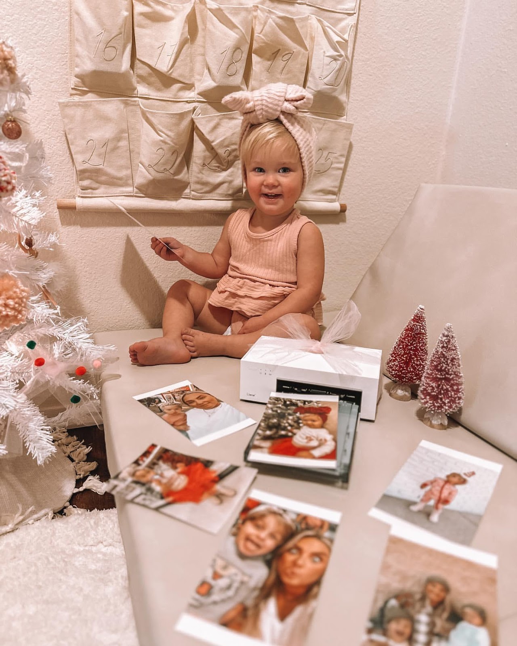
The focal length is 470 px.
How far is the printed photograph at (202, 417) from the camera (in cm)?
90.8
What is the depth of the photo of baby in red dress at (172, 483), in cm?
69.8
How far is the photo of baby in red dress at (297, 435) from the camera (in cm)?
79.5
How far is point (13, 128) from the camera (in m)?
0.91
